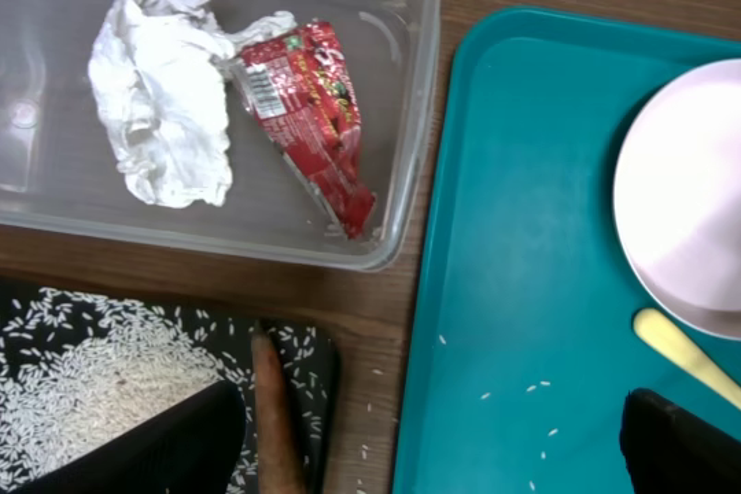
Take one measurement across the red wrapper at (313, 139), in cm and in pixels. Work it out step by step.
Real size ≈ 13.0 cm
Edges: (279, 35), (345, 233)
Size in pixels = sqrt((345 - 279)^2 + (233 - 35)^2) = 209 px
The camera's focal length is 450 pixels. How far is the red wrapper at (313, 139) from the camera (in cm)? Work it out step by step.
Distance from the camera = focal length * real size / size in pixels = 450 * 13.0 / 209 = 28.0 cm
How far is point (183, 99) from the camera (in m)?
0.262
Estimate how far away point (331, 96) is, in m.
0.281
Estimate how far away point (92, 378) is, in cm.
28.5
